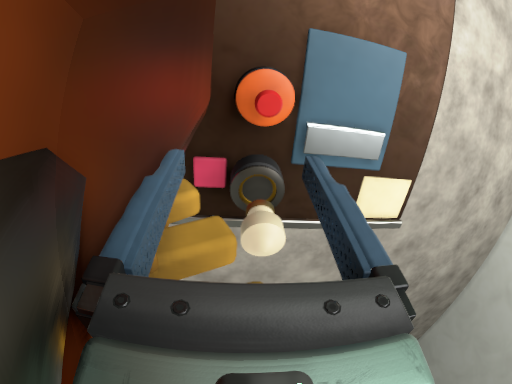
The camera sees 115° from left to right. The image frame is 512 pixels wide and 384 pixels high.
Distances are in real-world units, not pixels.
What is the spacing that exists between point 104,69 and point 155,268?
0.562 feet

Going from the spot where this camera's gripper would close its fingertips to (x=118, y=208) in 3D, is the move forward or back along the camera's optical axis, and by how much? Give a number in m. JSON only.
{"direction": "back", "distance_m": 0.073}

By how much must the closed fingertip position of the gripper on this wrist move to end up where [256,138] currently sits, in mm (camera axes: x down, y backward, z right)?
(-90, -342, 8)

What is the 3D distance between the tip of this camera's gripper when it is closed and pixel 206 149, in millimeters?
367

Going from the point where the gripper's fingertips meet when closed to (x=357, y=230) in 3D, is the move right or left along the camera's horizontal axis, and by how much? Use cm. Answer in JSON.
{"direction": "right", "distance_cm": 5.0}

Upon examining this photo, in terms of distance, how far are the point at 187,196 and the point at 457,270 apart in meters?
3.220

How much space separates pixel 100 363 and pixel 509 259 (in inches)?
139.39

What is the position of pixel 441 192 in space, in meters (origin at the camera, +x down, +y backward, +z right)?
(0.004, -1.623, 1.441)

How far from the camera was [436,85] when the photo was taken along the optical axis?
452 mm

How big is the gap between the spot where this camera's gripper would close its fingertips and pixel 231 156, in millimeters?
366

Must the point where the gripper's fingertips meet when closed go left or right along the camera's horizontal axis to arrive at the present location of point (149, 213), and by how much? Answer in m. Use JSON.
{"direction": "left", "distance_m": 0.037}

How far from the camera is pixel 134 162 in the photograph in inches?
4.32

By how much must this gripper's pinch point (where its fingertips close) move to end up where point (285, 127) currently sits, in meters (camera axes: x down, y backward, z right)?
(-0.111, -0.333, 0.067)

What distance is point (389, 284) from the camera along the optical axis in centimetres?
6.4

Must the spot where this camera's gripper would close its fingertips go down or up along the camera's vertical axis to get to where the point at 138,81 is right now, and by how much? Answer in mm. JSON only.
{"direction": "up", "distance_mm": 33}

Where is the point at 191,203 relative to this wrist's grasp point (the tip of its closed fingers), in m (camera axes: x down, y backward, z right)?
(0.033, -0.150, -0.074)

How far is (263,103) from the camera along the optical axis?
0.376 m

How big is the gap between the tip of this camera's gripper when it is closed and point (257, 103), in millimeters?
239

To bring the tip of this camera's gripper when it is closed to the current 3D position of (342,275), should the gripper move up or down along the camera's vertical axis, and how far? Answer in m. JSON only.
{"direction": "down", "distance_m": 0.053}

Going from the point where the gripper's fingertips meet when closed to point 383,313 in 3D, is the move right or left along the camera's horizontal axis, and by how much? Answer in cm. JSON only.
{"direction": "right", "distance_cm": 4.0}
